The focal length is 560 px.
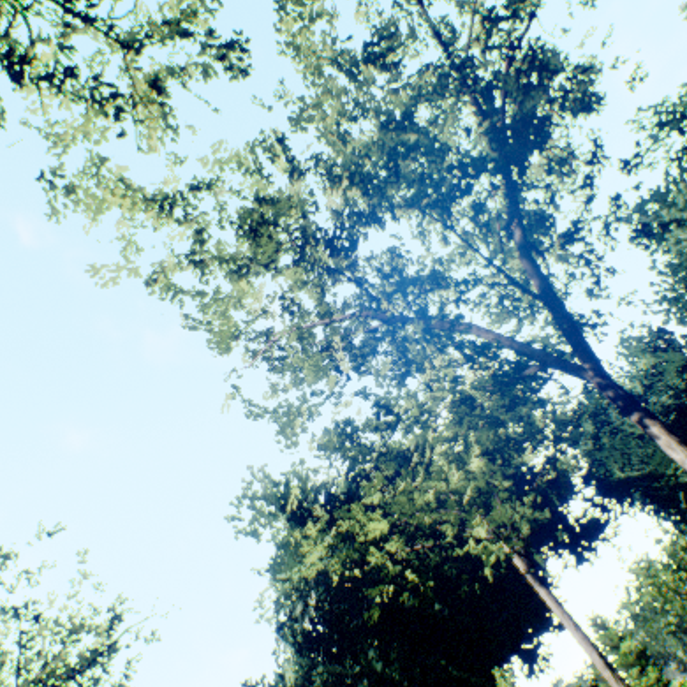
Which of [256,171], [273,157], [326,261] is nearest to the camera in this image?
[273,157]

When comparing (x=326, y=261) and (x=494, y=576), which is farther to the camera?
(x=494, y=576)

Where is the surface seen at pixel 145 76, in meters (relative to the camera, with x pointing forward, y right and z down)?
(12.57, -4.33, -5.81)

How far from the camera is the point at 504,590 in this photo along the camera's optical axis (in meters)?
48.7

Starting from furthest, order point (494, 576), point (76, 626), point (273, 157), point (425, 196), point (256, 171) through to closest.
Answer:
point (494, 576) → point (76, 626) → point (425, 196) → point (256, 171) → point (273, 157)

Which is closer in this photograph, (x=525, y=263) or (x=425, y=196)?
(x=525, y=263)

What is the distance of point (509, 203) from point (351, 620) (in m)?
31.0

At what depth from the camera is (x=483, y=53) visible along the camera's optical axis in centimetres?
1802

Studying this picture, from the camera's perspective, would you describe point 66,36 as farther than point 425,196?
No

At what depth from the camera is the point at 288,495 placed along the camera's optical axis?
141ft

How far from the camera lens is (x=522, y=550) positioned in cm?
2795

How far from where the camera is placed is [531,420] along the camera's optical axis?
54.3 ft

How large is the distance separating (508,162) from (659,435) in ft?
32.7

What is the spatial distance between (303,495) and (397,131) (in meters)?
30.9

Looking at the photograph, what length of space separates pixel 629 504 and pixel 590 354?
38.9 meters

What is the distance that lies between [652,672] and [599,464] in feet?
114

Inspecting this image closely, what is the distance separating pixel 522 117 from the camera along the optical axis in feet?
59.9

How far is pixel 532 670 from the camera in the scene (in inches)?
2009

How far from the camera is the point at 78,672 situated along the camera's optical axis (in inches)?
1345

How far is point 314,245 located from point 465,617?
34.2 m

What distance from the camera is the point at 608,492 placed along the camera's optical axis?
49582 millimetres

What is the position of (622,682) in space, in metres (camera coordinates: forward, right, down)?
(23.47, 11.90, 14.49)

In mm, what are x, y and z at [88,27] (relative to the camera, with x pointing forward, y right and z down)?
(9634, -4251, -5257)
